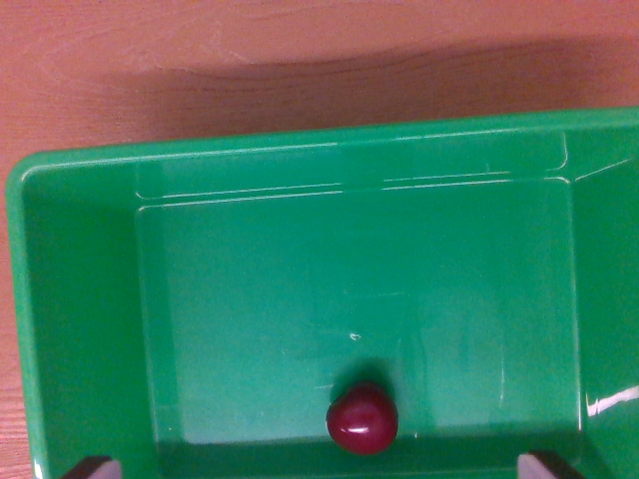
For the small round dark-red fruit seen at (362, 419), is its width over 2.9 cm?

Yep.

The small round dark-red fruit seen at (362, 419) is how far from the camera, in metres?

0.443 m.

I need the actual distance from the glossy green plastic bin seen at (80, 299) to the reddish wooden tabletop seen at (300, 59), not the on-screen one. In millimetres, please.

239 mm.

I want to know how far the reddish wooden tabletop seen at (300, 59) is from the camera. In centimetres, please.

47.2 cm.

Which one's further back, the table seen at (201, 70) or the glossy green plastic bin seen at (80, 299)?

The table.

